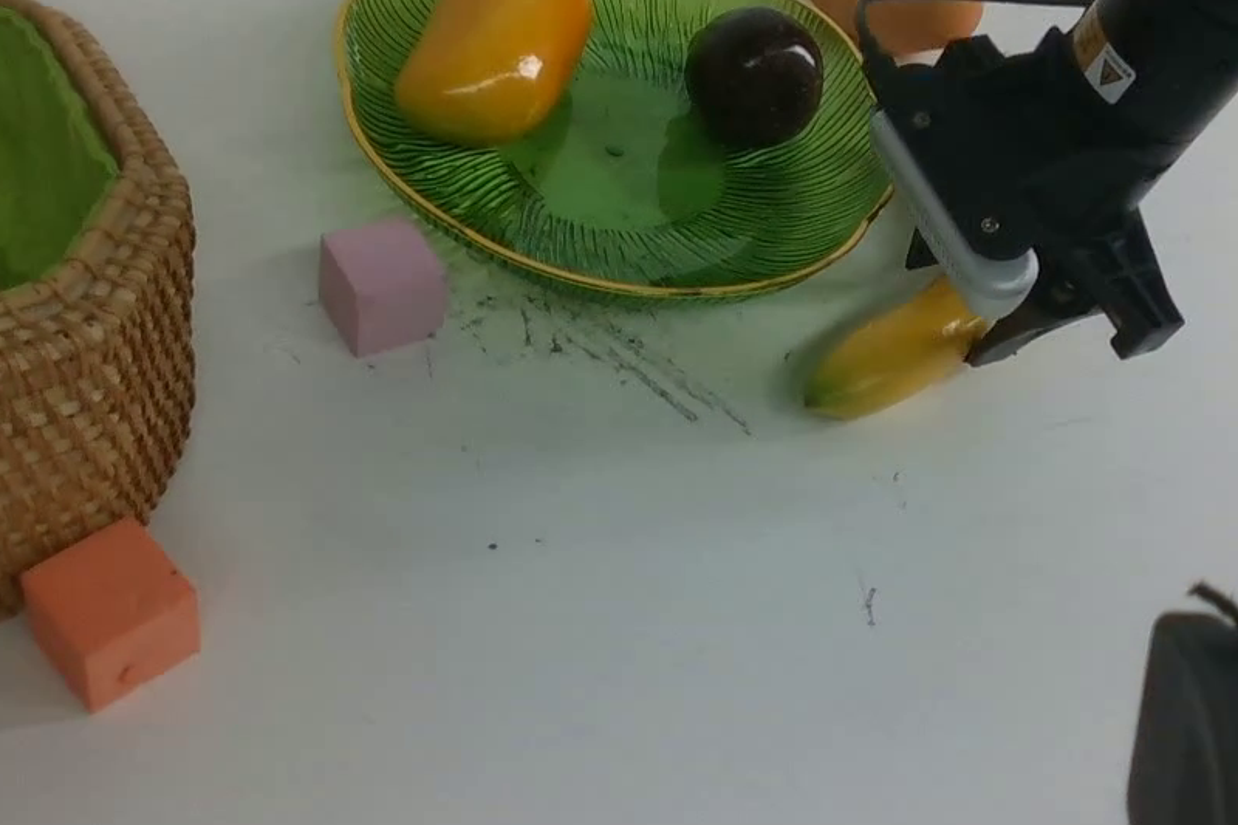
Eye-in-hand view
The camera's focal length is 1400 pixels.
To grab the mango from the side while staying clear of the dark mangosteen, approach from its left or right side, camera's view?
Left.
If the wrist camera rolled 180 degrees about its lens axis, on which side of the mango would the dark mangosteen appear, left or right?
Left.
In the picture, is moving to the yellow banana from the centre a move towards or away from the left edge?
Away from.
